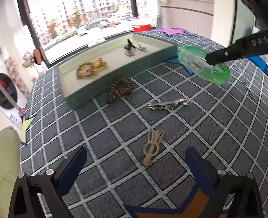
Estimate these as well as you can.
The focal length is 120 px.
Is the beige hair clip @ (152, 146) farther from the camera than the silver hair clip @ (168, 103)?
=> no
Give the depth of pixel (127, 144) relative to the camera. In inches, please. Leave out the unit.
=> 5.2
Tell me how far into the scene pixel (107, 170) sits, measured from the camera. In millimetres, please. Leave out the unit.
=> 115
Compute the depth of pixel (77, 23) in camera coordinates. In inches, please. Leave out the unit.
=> 53.6
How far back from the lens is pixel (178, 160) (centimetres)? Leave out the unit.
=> 11.1
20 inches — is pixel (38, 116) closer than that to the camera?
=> yes
